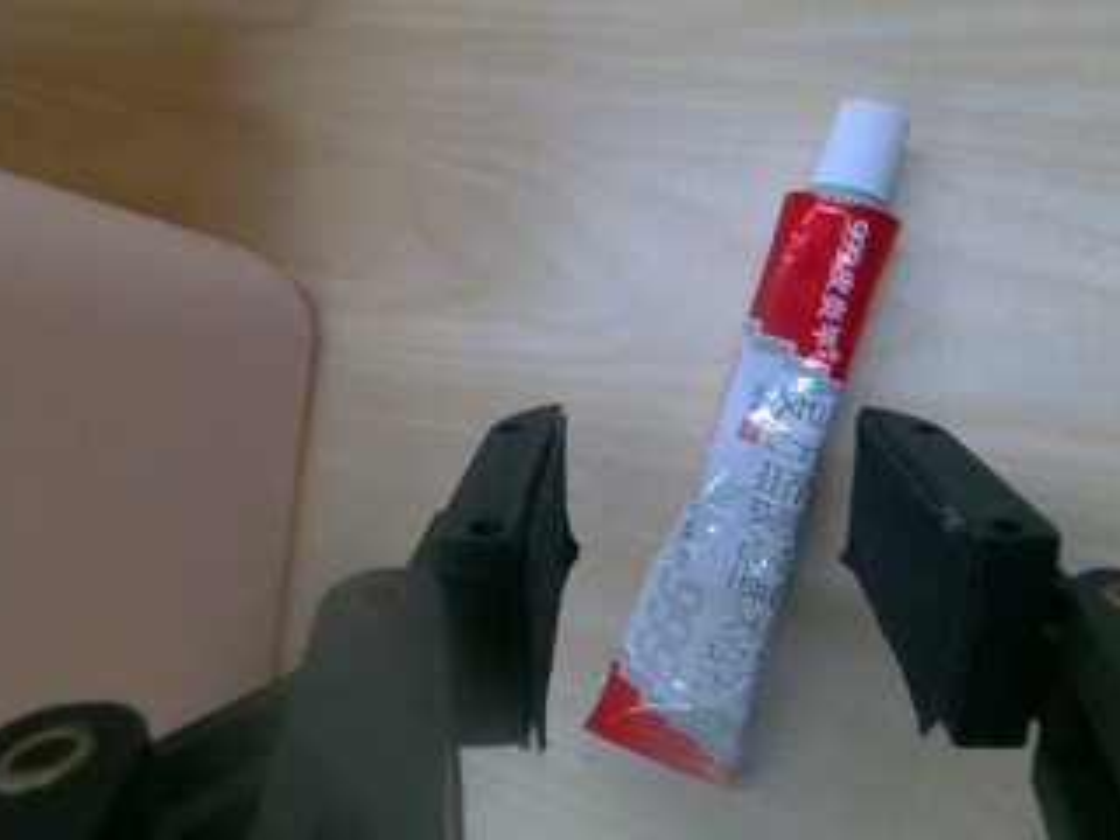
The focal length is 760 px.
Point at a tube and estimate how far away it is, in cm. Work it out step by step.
Position in the image: (785, 435)
Edges: (656, 762), (901, 114)
Size in pixels = sqrt((901 - 656)^2 + (762 - 114)^2) = 693 px
True size: about 12.5 cm
Distance = focal length * true size / size in pixels = 760 * 12.5 / 693 = 13.7 cm
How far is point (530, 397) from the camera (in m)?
0.17
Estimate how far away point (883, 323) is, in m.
0.14
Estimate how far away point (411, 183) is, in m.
0.17
